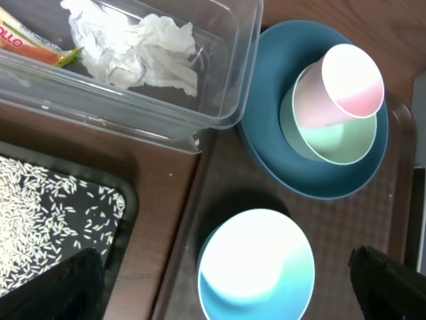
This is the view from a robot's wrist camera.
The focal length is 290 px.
Camera-to-pink cup located at (351, 80) range, in inches?

Approx. 11.5 inches.

Are the camera and the tissue located at (138, 49) less than 20 inches apart?

Yes.

What's the 3D distance the pink cup located at (351, 80) to the pale blue-white bowl located at (255, 266), in inches?

Approx. 8.7 inches.

Is the gap between the camera and the dark blue plate located at (271, 106) smaller than 7 inches?

No.

Tell me which of the brown serving tray located at (383, 213) and the pale blue-white bowl located at (255, 266) sits nearer to the lens.

The pale blue-white bowl.

Give me the range from the camera to the pale green bowl located at (339, 138). Report lengths in inches.

Approx. 13.6 inches.

Hey, which is nearer the camera, pixel (389, 163) or pixel (52, 80)?

Pixel (52, 80).

Quick check: how far is the tissue located at (138, 49) from the brown serving tray located at (383, 213), in inches?

Approx. 14.5 inches.

